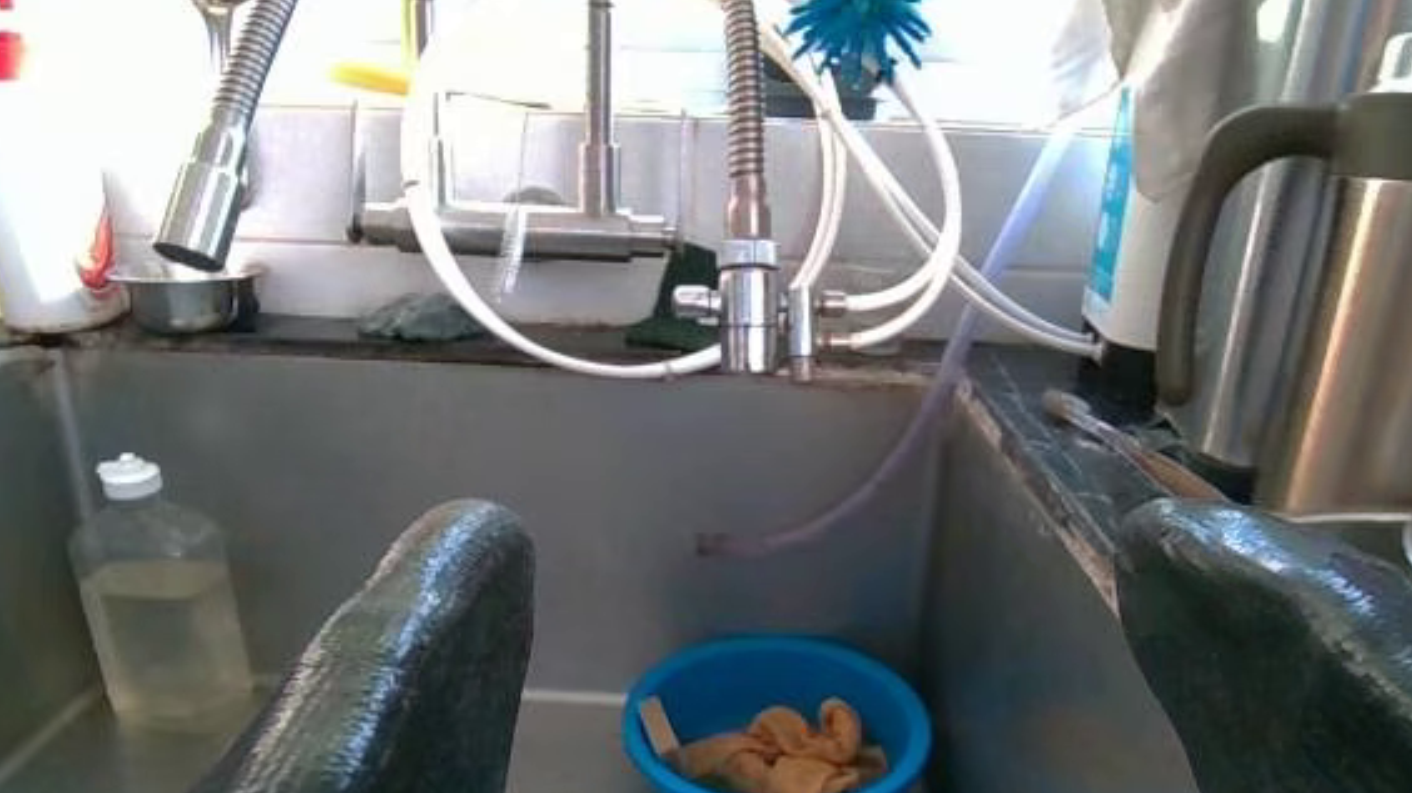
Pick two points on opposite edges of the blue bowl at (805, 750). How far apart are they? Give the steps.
Actual size: about 15.3 cm
Edges: (627, 750), (927, 750)
Apparent size = 927 - 627 = 300 px
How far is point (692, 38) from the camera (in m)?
0.584
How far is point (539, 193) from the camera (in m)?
0.584
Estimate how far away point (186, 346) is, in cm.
56.8
